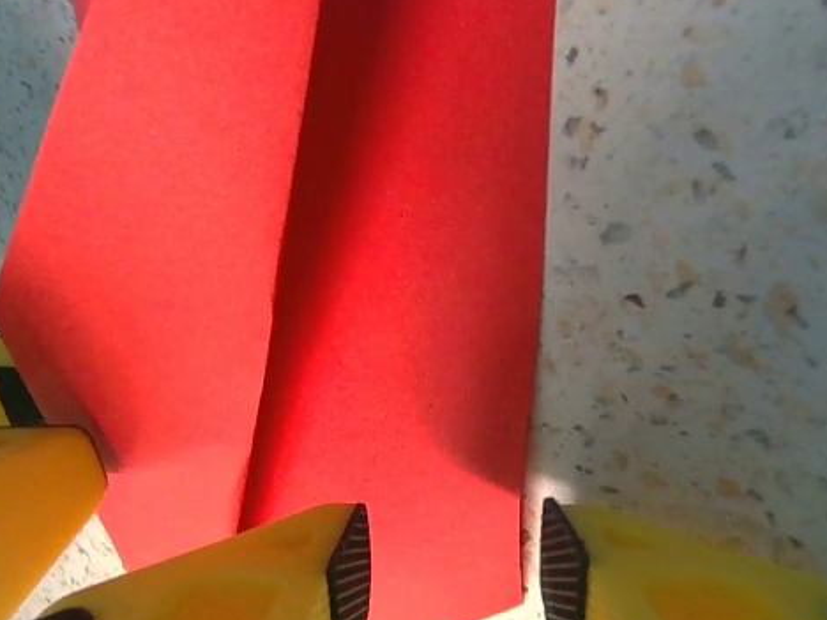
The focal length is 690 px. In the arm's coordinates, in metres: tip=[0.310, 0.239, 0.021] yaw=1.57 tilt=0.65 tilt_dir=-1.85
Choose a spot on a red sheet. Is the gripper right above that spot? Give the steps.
Red sheet: pixel (131, 308)
Spot straight below the gripper: (501, 496)
Offset right in the image ≈ -0.063 m
Offset up in the image ≈ 0.022 m
Image right, in the arm's axes = (cos(yaw), sin(yaw)) = (cos(1.57), sin(1.57)) = (0.001, 1.000)
Image up, in the arm's axes = (-sin(yaw), cos(yaw)) = (-1.000, 0.001)
Move = offset right × image right + offset up × image up = -0.063 × (0.001, 1.000) + 0.022 × (-1.000, 0.001) = (-0.022, -0.063) m
Goal = tip + move = (0.310, 0.239) + (-0.022, -0.063) = (0.288, 0.176) m
Distance to move = √((-0.022)² + (-0.063)²) = 0.067 m
Lined up (within 0.02 m)? 0.067 ≥ 0.02, so no
